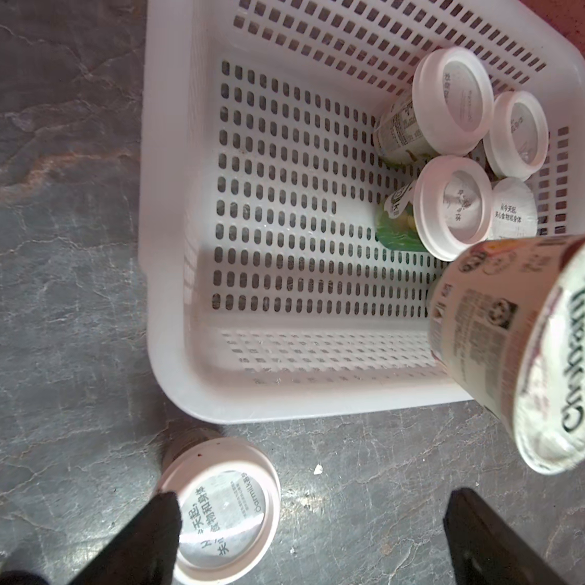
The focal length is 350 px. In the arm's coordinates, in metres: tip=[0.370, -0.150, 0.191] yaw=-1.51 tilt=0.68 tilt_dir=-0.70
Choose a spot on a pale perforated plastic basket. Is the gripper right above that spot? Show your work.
Pale perforated plastic basket: at (288, 325)
Where the gripper would land: (234, 427)
Gap right in the picture ≈ 0.071 m
Gap up in the picture ≈ 0.039 m
Picture right, in the arm's axes = (cos(yaw), sin(yaw)) = (cos(-1.51), sin(-1.51)) = (0.061, -0.998)
Picture up, in the arm's axes = (-sin(yaw), cos(yaw)) = (0.998, 0.061)
Move = gap right · picture right + gap up · picture up = 0.071 · (0.061, -0.998) + 0.039 · (0.998, 0.061) = (0.043, -0.068) m
Goal = tip + move = (0.370, -0.150) + (0.043, -0.068) = (0.413, -0.218) m
Distance to move = √(0.043² + (-0.068)²) = 0.080 m
Lined up (within 0.02 m)? 0.080 ≥ 0.02, so no
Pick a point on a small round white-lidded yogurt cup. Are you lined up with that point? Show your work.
Small round white-lidded yogurt cup: at (437, 120)
Where the gripper would land: (234, 427)
Gap right in the picture ≈ 0.154 m
Gap up in the picture ≈ 0.176 m
Picture right, in the arm's axes = (cos(yaw), sin(yaw)) = (cos(-1.51), sin(-1.51)) = (0.061, -0.998)
Picture up, in the arm's axes = (-sin(yaw), cos(yaw)) = (0.998, 0.061)
Move = gap right · picture right + gap up · picture up = 0.154 · (0.061, -0.998) + 0.176 · (0.998, 0.061) = (0.185, -0.143) m
Goal = tip + move = (0.370, -0.150) + (0.185, -0.143) = (0.555, -0.293) m
Distance to move = √(0.185² + (-0.143)²) = 0.234 m
Lined up (within 0.02 m)? 0.234 ≥ 0.02, so no
